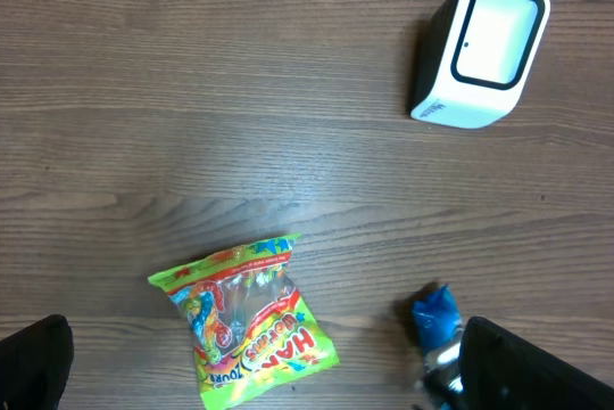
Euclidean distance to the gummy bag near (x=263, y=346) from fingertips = 279 millimeters
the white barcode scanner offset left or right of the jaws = Right 206 millimeters
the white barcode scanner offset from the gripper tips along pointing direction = 303 millimeters
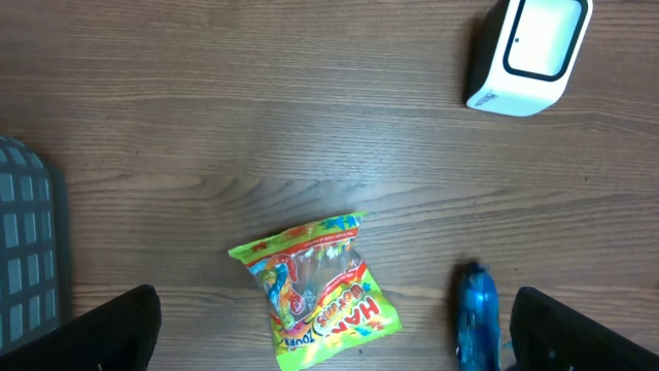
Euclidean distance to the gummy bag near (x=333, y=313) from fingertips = 279 millimeters
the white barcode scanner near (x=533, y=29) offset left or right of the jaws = Right 206 millimeters
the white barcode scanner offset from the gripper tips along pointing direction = 304 millimeters
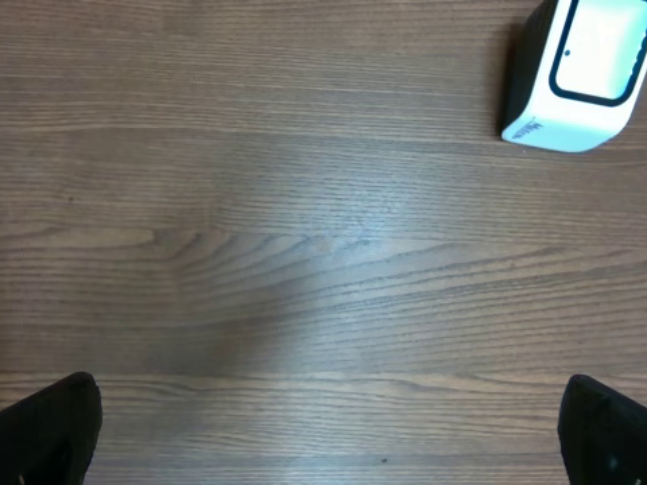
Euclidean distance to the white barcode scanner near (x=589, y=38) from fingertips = 374 millimeters
